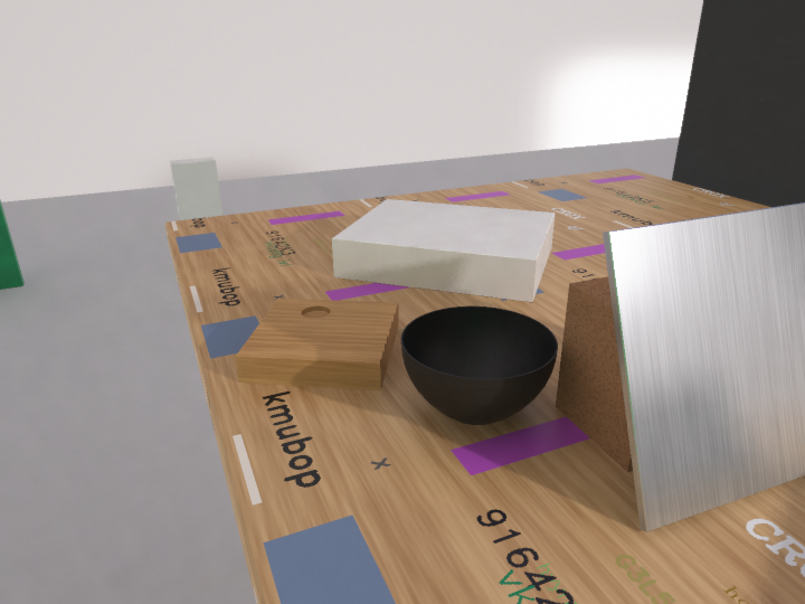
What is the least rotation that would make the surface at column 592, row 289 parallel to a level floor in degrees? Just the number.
1
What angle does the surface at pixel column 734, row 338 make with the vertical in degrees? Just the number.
22
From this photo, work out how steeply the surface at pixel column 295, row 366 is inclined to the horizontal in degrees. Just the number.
90
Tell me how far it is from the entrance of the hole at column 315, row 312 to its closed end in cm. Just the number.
0.4
